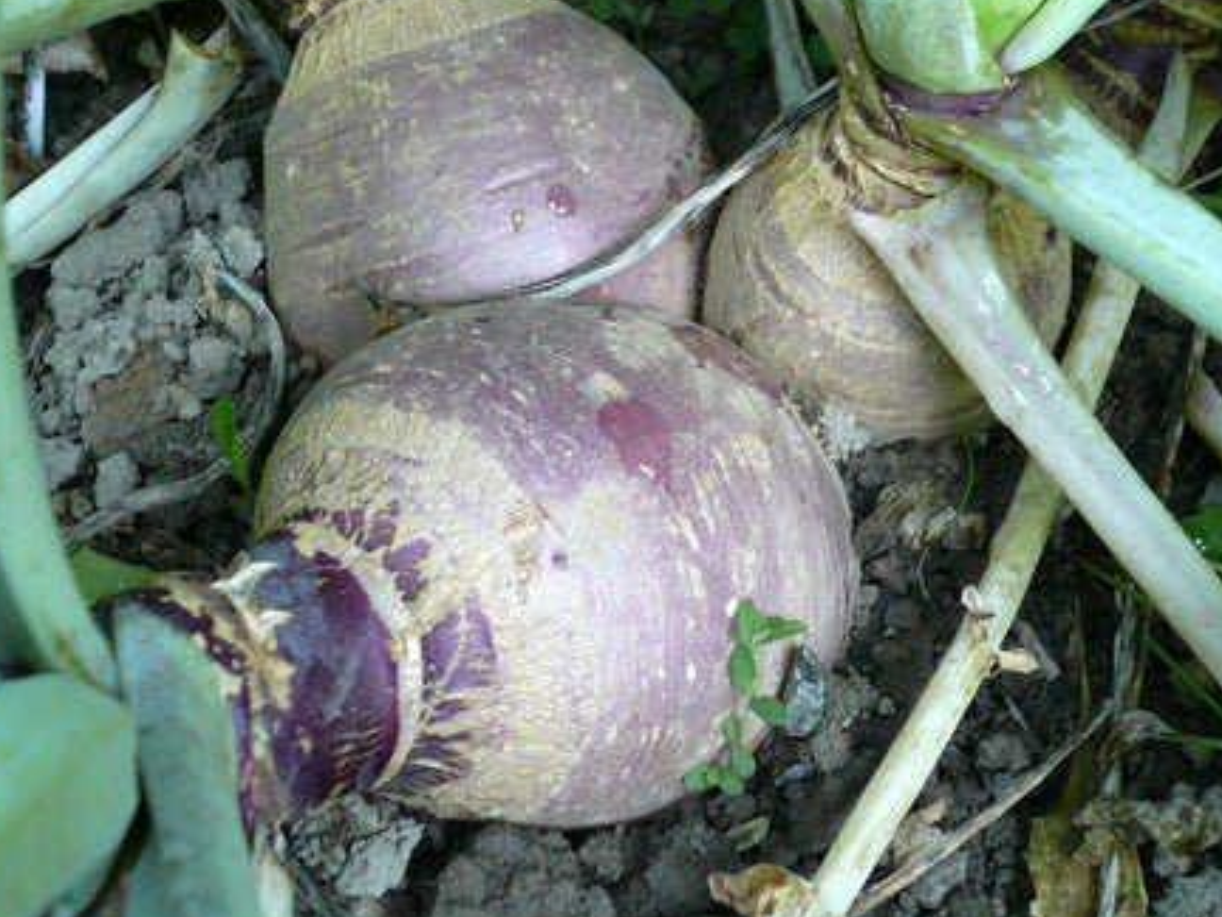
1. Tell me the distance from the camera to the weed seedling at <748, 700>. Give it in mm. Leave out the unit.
587
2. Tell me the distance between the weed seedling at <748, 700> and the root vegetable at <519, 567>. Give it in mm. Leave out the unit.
77
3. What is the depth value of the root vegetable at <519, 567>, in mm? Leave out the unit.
549
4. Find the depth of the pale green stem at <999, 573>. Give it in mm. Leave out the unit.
602
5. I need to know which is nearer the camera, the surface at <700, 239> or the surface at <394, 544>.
surface at <394, 544>
